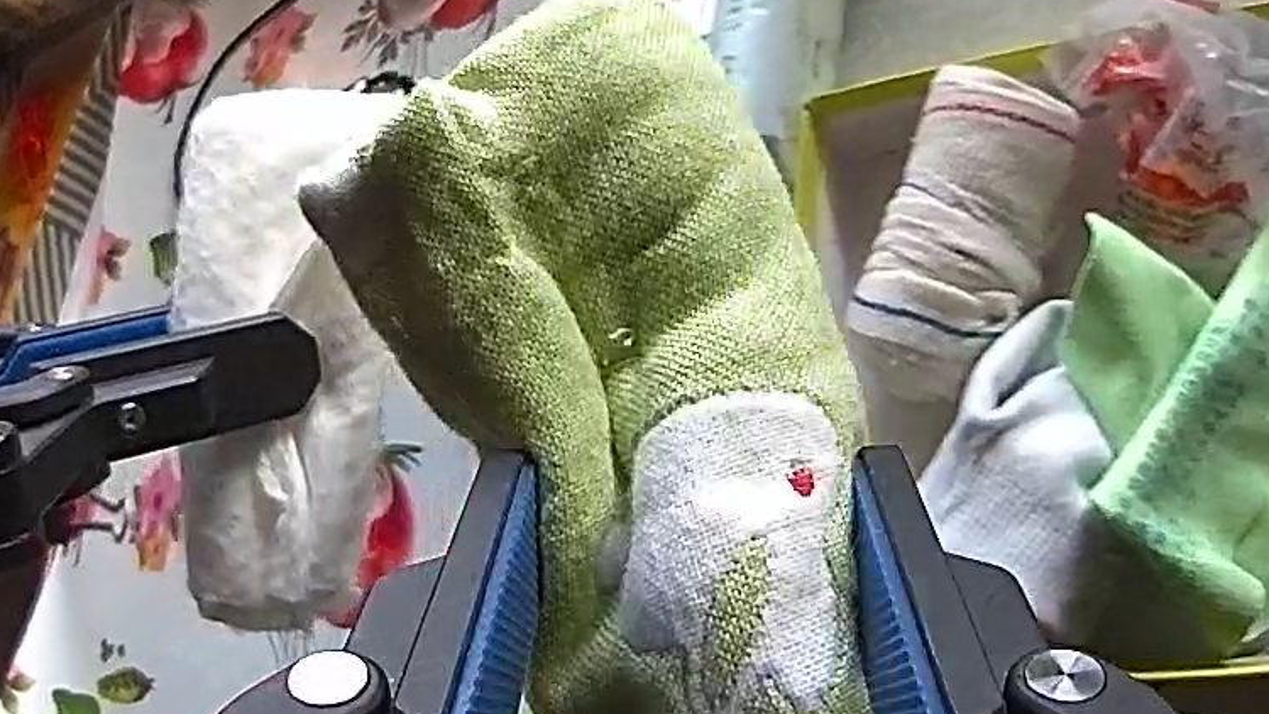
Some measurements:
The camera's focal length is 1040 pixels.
> After rotating the frame by 180°, which direction from the plastic packet at pixel (1178, 110), left or right, would you look to find the striped white roll?
Right
> Is a leftward sweep from the image centre the one that risks meeting the striped white roll?
No
> If this image were a map with north pointing up, which of the plastic packet at pixel (1178, 110) or the striped white roll would lie further north?
The plastic packet
